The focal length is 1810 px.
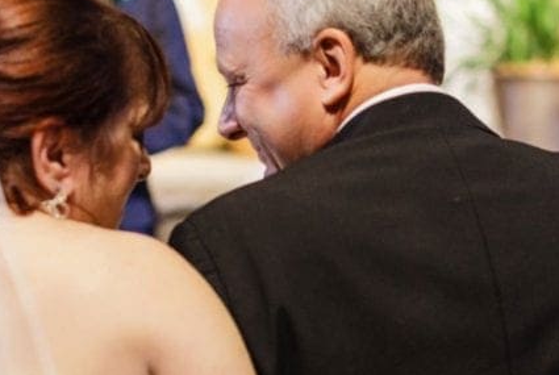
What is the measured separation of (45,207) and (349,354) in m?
0.31

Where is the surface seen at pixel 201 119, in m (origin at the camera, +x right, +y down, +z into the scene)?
(-0.17, -0.15, 3.95)

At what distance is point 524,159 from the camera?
5.86 ft

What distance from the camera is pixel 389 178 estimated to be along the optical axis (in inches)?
67.7

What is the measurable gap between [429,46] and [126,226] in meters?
1.99

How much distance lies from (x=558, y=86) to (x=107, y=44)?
3.99 m

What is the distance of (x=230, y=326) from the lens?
1.58 metres

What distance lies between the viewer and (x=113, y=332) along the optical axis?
1.55m

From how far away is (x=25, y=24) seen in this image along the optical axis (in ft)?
5.32

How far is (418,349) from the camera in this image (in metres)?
1.67

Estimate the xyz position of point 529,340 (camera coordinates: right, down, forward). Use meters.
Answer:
(0.23, 0.14, 1.69)

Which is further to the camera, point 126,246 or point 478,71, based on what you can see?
point 478,71

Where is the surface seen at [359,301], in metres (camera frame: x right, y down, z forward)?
(0.07, 0.11, 1.67)

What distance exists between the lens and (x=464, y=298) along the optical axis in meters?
1.69

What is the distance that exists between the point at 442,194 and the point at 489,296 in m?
0.11

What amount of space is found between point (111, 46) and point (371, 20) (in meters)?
0.27

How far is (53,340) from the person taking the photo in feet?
5.12

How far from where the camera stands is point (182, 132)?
3784 millimetres

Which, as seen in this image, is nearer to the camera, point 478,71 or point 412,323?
point 412,323

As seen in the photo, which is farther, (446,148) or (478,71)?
(478,71)

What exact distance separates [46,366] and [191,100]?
2396mm
